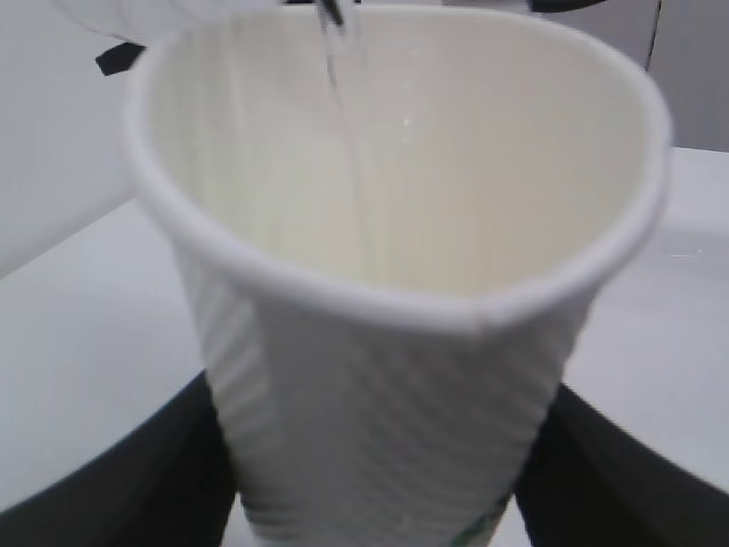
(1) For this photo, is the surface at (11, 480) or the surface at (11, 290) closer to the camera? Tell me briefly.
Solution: The surface at (11, 480), it seems.
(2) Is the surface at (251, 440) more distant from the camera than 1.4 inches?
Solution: yep
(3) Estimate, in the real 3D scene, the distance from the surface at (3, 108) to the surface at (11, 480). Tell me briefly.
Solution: Looks like 11.8 inches.
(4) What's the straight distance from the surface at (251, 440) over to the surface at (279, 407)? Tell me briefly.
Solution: Around 0.6 inches, point to point.
